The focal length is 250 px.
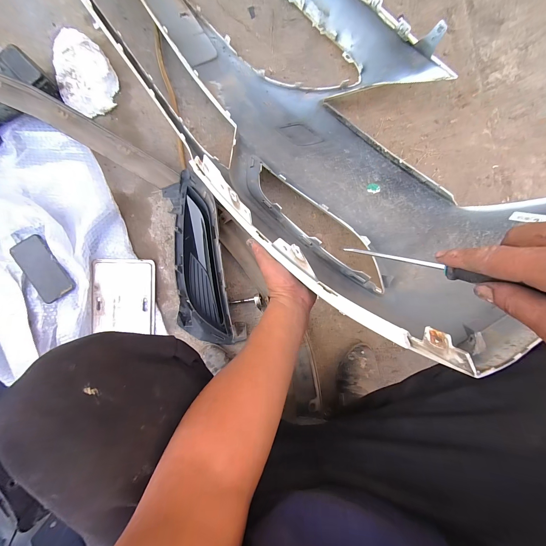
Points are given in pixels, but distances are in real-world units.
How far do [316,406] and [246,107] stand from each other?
0.75 meters

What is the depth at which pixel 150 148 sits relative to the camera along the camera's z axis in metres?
0.64

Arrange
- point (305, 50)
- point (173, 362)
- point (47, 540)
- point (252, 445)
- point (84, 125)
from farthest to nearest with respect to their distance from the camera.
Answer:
point (305, 50) → point (84, 125) → point (47, 540) → point (173, 362) → point (252, 445)

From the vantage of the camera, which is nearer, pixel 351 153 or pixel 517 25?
pixel 351 153

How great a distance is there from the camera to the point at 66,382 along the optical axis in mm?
204

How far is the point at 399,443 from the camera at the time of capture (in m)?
0.29

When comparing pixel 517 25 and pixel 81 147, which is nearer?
pixel 81 147

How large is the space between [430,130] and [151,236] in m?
0.79

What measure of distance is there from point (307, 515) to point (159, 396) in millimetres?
170

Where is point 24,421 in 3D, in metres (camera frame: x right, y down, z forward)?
(-0.196, 0.117, 0.195)

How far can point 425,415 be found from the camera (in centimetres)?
29.3

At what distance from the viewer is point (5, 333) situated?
24.02 inches

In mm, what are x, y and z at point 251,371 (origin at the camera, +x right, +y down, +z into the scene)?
(-25, 113, 284)

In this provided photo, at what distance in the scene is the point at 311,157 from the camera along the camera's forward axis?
0.61m

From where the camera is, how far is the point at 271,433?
268 mm

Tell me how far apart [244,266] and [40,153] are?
1.867 ft

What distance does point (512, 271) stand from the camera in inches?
7.16

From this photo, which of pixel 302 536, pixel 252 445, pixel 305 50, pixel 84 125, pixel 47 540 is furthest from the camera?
pixel 305 50

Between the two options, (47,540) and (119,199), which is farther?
(119,199)

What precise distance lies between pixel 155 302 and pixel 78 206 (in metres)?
0.29

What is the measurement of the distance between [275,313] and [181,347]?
5.28 inches

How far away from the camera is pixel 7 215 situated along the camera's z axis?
22.53 inches

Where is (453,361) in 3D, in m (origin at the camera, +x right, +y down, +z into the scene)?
(0.168, 0.082, 0.230)
